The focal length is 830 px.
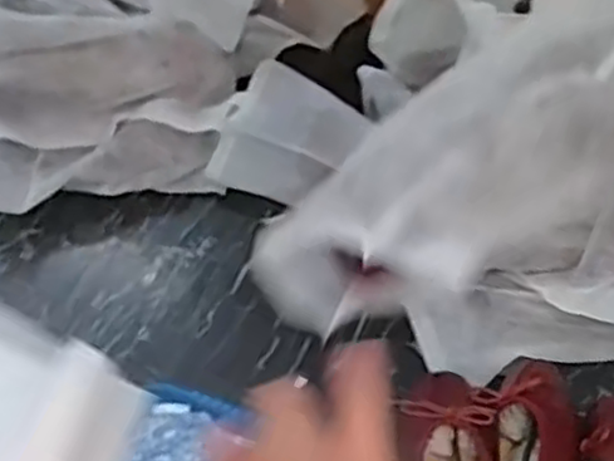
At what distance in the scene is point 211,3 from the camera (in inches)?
34.82

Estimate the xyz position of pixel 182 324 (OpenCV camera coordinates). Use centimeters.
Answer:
(-11.7, 9.4, 82.3)

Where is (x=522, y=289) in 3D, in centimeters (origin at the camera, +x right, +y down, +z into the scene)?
(18.9, 5.1, 70.4)

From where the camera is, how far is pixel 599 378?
0.73 meters

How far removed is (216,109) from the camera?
0.89 meters

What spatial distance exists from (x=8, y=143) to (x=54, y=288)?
5.56 inches

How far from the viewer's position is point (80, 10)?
830 mm

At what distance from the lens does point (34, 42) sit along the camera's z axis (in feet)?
2.82

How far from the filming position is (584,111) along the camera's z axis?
1.441 ft

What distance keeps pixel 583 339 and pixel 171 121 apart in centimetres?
46.4

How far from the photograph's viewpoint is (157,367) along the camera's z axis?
796 millimetres

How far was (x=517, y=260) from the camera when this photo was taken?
72.3cm

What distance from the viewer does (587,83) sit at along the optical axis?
1.406 ft

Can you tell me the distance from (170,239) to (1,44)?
0.23 metres

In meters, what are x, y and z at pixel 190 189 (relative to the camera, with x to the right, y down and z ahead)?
(-0.116, -0.039, 0.894)
